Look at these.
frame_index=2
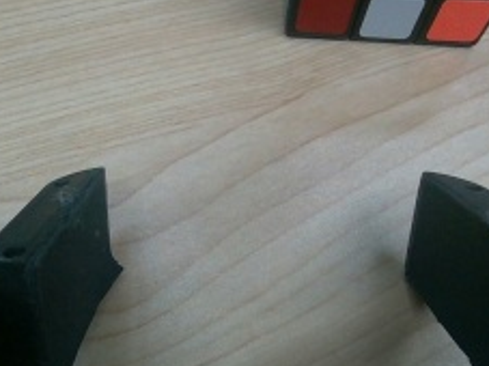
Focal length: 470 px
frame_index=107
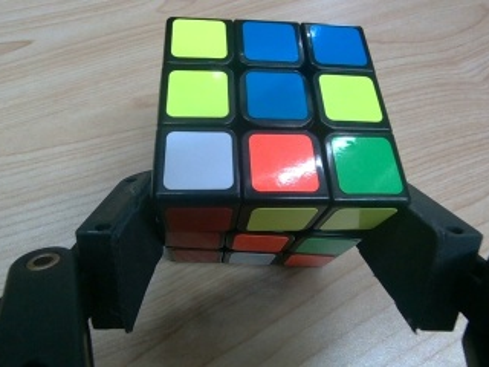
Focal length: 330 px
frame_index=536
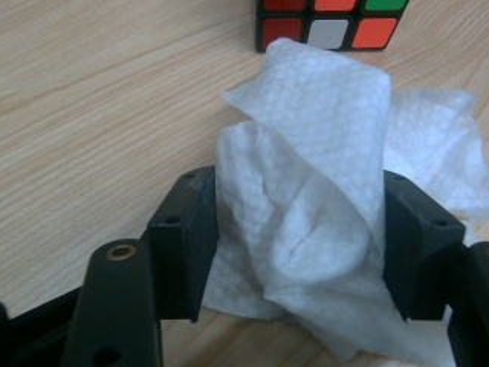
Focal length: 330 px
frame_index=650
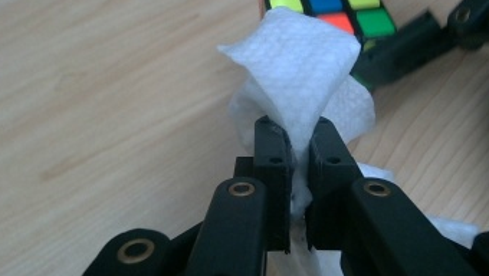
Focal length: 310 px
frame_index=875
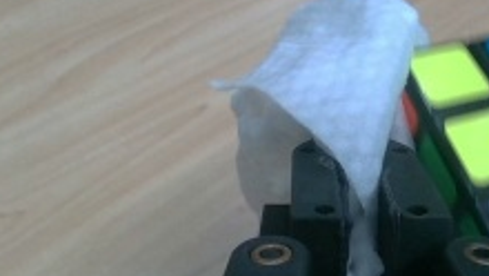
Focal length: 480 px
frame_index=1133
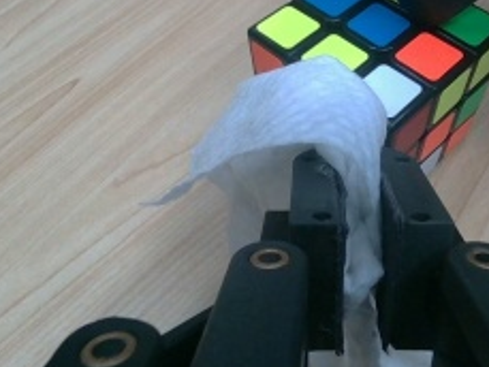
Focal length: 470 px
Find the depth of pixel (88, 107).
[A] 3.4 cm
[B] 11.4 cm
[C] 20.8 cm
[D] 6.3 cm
C
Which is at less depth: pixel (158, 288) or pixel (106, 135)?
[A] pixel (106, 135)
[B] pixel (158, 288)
B
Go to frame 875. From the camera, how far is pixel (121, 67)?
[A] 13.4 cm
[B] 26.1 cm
B
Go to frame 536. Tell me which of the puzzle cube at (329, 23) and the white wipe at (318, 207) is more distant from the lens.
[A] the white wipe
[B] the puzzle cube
B
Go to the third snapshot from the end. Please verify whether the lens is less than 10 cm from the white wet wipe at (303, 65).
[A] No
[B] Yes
B
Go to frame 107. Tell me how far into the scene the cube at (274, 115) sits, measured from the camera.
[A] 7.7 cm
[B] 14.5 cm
A
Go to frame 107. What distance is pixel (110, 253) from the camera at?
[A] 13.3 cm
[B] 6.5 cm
B
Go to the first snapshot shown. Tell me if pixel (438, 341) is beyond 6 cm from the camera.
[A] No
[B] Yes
B
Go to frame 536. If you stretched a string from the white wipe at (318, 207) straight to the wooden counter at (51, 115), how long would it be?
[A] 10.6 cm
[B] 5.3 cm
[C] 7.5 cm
A
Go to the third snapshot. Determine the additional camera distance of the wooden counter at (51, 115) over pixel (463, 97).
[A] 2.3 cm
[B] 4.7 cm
A
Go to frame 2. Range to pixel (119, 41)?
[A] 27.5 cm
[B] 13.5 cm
B
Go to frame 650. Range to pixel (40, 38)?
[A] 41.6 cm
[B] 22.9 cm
B
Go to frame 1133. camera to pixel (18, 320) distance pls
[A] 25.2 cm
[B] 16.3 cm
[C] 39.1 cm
B
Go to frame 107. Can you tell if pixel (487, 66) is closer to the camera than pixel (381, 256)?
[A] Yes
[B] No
B
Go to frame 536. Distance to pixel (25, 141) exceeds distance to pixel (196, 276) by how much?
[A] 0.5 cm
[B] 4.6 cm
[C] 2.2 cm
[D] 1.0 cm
B
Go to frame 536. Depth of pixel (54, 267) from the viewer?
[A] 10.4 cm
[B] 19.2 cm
A
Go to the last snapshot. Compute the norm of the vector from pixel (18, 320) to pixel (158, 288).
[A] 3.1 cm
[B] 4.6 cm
B
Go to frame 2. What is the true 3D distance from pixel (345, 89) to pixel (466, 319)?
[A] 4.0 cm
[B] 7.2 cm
B
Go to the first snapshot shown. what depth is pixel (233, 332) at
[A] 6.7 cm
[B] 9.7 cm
B
